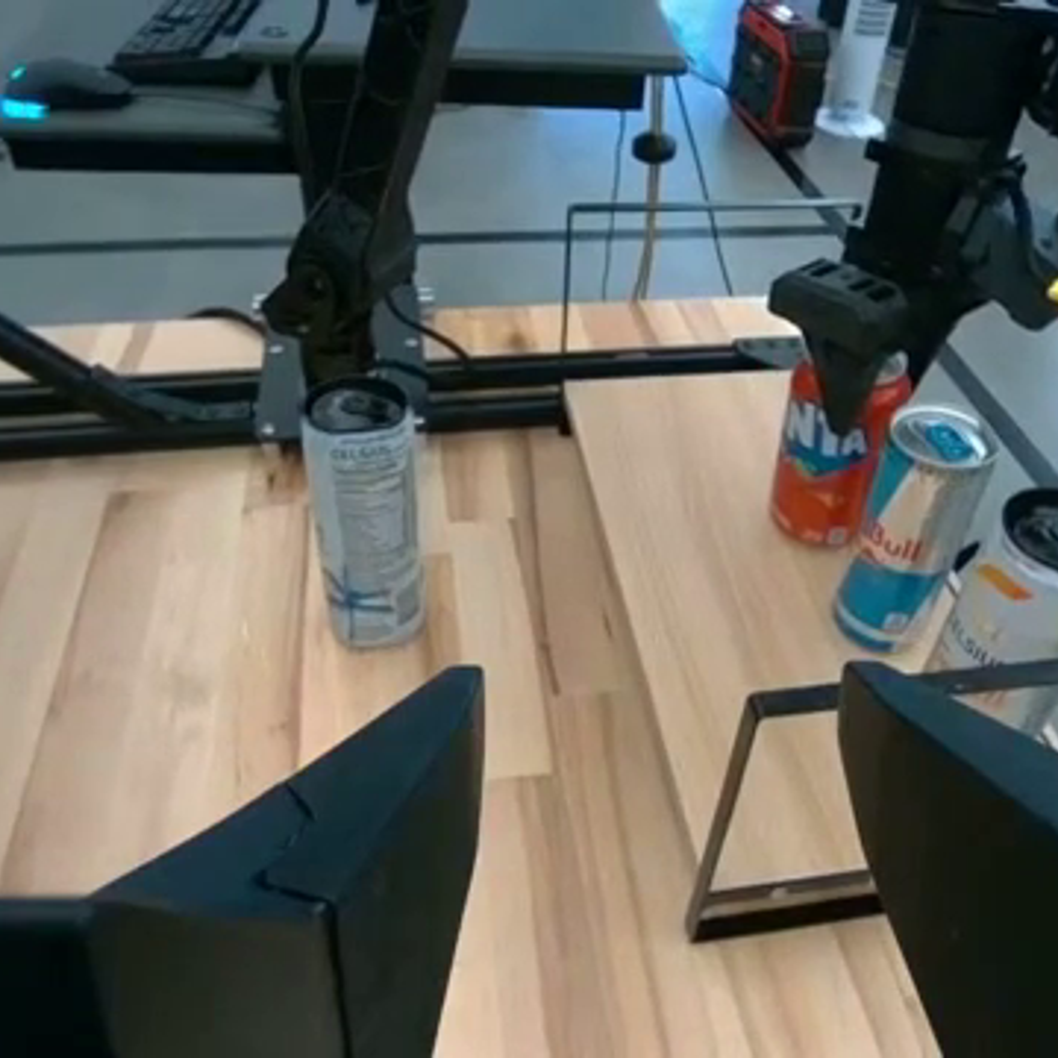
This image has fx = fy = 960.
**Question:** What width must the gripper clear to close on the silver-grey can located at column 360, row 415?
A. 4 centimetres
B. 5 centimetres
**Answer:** B

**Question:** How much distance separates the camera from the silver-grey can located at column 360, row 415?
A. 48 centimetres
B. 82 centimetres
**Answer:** A

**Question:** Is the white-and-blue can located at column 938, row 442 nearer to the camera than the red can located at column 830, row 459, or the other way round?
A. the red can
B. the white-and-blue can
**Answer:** B

